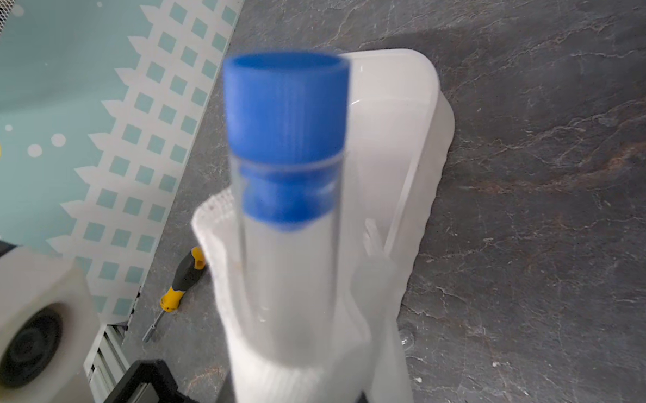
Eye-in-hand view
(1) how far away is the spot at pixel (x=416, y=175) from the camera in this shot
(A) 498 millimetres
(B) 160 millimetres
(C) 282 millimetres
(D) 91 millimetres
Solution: C
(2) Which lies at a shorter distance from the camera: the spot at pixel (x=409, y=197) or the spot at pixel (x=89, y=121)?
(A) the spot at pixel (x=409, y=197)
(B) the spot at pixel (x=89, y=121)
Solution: A
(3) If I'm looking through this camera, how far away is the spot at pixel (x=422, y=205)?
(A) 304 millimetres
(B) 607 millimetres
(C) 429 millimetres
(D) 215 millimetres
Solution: A
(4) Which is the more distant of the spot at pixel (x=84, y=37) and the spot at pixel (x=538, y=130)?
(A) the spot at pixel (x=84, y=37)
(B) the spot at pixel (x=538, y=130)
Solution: A
